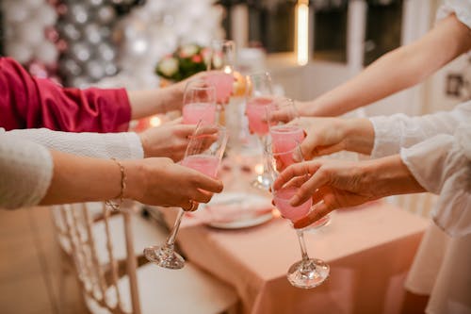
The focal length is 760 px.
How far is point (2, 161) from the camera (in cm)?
94.5
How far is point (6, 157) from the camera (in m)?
0.947
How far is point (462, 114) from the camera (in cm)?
125.1
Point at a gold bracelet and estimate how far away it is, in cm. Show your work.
Pixel: (121, 188)
Edge pixels: (115, 209), (121, 164)
Size in pixels = √((121 − 115)² + (209 − 164)²) = 45 px
Actual size ≈ 6.6 cm
Depth = focal length × actual size / size in pixels = 760 × 6.6 / 45 = 111.5 cm
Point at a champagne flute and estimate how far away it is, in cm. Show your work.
Pixel: (204, 164)
Edge pixels: (161, 266), (218, 126)
Size in pixels = √((218 − 161)² + (266 − 126)²) = 151 px
Actual size ≈ 22.1 cm
Depth = focal length × actual size / size in pixels = 760 × 22.1 / 151 = 111.2 cm
